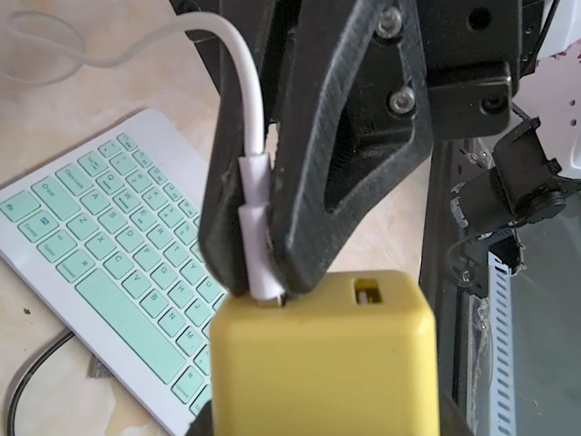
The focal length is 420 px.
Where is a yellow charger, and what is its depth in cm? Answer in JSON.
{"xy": [325, 367], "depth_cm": 7.0}
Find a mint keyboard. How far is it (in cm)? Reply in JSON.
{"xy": [94, 227], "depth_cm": 29.1}
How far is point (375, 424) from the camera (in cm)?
7.0
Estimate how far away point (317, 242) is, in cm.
7.8
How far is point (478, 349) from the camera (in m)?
0.450
